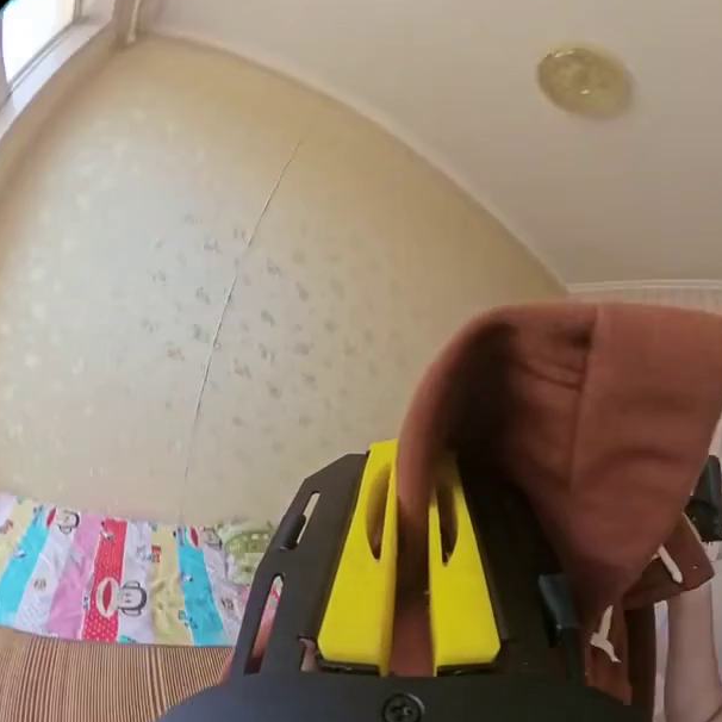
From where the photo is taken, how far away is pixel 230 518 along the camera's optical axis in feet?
5.66

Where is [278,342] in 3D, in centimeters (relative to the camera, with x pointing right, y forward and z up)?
(-48.8, 200.6, 12.0)

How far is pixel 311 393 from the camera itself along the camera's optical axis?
206.1 centimetres

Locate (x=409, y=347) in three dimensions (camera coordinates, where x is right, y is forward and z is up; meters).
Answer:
(0.340, 2.415, 0.102)

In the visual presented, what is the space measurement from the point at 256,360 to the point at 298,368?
25.5 cm

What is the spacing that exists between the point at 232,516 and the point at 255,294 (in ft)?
4.17

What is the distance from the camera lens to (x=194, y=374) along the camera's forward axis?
1.77 m

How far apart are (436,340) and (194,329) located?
1.63 metres

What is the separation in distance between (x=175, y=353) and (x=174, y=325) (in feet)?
0.49

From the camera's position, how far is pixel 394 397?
233.1 cm

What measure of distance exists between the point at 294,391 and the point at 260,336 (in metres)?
0.38

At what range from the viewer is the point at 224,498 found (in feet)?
5.69

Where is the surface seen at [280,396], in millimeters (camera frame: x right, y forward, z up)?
(-474, 1969, -192)

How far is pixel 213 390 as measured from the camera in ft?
5.92

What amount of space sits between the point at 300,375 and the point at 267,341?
285 mm

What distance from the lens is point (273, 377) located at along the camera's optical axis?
1.97 metres

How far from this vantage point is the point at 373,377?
2266mm

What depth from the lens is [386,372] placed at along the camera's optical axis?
7.610ft
